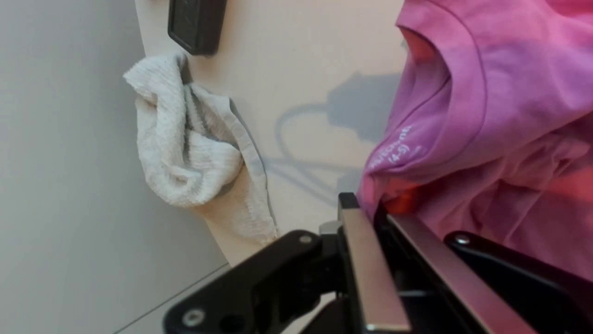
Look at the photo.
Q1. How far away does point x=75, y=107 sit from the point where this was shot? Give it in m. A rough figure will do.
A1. 0.59 m

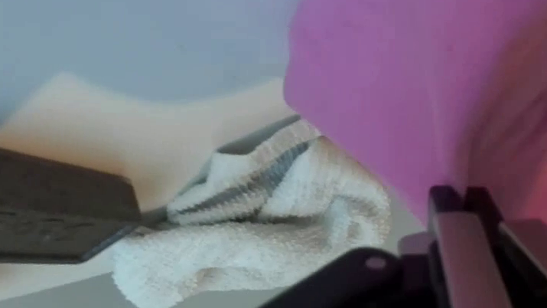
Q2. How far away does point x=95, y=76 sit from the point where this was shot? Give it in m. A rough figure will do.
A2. 0.24 m

